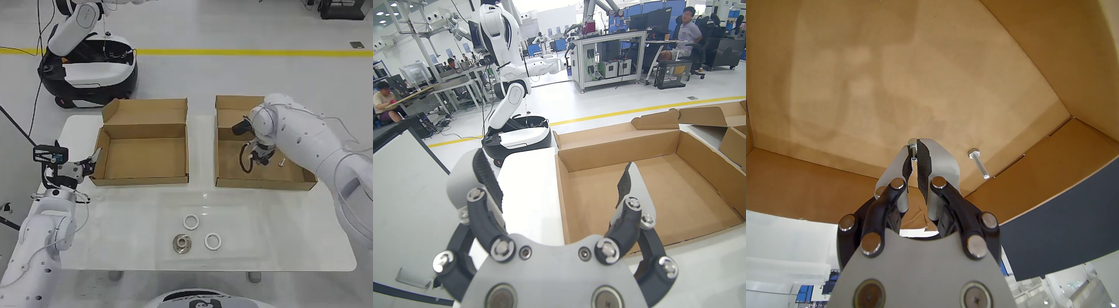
### Camera-to-bolt near (x=912, y=143) range?
0.127 m

### Who's farther from the camera here, the spot at (x=848, y=218) or the spot at (x=1053, y=283)?
the spot at (x=1053, y=283)

### Where along the depth axis is the spot at (x=771, y=154), counting from the camera?
0.141 m

### In this picture, how far from the camera is the spot at (x=884, y=114)?
0.131 m

### Camera-to-spot at (x=879, y=136) range?
0.148 m

### Range to the spot at (x=776, y=64)?
0.093 m

### Estimate depth: the spot at (x=1006, y=44).
0.100 m

### If you stretched a string from the bolt near (x=912, y=143) straight to the spot at (x=1053, y=283), how long would it be?
6.981 m

